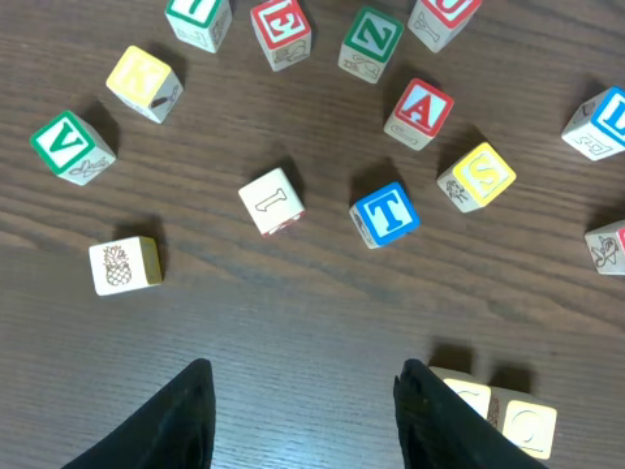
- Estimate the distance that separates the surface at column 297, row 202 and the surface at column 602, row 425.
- Approx. 24.9 centimetres
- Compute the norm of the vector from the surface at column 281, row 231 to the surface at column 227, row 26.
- Approx. 14.4 centimetres
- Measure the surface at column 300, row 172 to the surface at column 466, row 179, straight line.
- Approx. 10.6 centimetres
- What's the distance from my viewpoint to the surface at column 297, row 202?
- Approx. 25.2 centimetres
